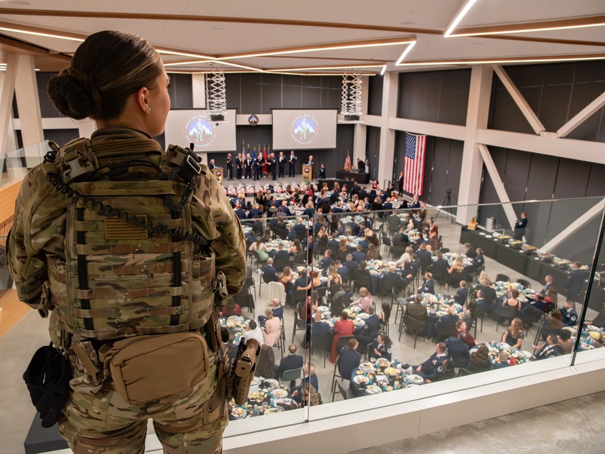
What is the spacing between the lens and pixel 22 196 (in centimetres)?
113

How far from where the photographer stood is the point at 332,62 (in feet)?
37.7

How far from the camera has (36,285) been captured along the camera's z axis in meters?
1.27

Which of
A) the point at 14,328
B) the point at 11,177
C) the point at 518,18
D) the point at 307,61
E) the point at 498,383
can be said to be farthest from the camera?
the point at 307,61

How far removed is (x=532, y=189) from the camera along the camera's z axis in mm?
12079

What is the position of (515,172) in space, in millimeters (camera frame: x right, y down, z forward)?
(5826, -1499, 12479)

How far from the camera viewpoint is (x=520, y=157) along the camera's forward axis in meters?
12.2

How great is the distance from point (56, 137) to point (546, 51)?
18293 millimetres

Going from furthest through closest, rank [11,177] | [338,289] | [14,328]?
[11,177] → [338,289] → [14,328]

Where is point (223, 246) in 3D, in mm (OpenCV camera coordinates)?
(-227, 56, 1285)

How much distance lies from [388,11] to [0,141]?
984 cm

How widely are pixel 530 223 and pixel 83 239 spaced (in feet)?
12.7

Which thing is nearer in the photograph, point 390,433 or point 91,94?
point 91,94

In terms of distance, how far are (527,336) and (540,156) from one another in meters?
8.89

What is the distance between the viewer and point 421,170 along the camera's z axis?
1663cm

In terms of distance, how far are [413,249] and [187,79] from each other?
17955 millimetres

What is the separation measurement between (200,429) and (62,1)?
4790 mm

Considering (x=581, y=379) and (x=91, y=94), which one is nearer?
(x=91, y=94)

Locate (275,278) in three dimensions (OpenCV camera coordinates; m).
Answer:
(-0.17, 0.31, 2.73)

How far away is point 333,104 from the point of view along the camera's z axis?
22.0 meters

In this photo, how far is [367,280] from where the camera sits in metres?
3.62

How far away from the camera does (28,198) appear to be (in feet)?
3.67

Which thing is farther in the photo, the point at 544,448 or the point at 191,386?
the point at 544,448
